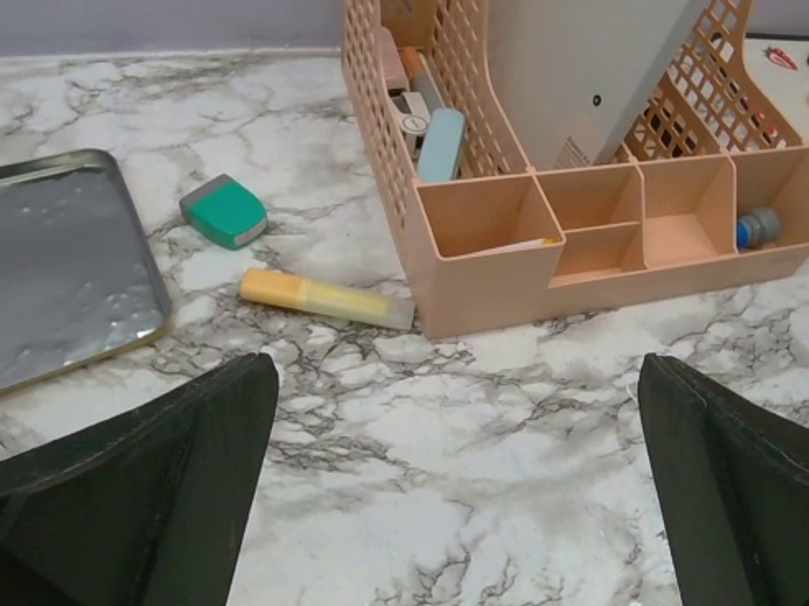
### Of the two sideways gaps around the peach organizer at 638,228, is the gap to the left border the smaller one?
No

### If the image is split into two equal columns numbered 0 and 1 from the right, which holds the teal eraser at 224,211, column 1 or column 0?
Column 1

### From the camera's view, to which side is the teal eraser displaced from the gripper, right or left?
Left

